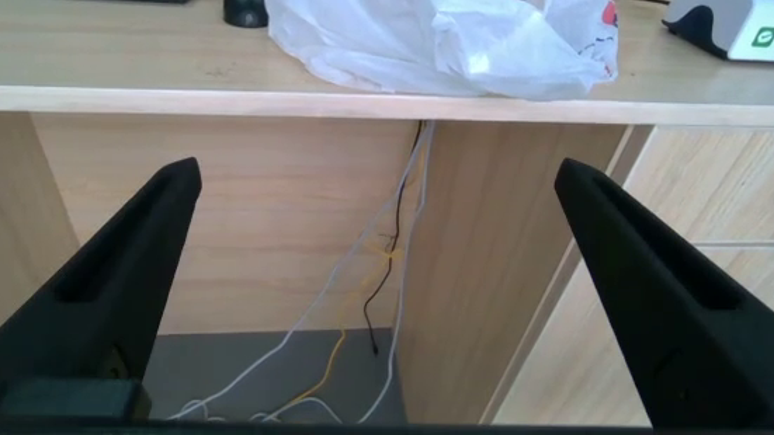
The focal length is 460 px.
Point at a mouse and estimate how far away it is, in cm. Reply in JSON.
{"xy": [246, 0], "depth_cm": 41.6}
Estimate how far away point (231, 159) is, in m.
0.842
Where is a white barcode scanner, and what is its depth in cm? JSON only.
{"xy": [735, 7], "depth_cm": 40.5}
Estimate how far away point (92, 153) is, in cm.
82.3
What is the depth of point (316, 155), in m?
0.843
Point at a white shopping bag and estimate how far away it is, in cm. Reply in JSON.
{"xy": [440, 7], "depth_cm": 28.9}
